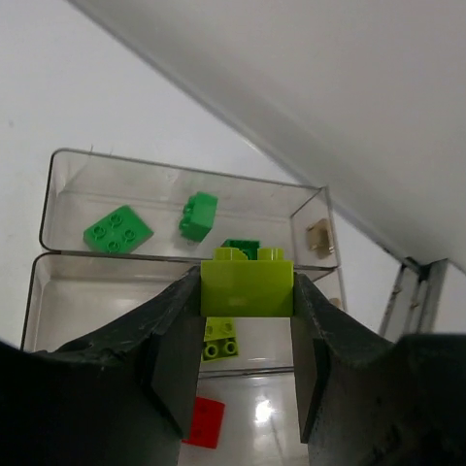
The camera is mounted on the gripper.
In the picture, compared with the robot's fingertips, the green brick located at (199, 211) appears higher.
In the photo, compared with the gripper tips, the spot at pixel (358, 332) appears lower.
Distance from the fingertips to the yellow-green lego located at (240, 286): 0.021 metres.
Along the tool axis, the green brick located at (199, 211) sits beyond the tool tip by 0.141 metres.
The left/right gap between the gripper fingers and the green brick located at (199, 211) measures 0.049 metres to the left.
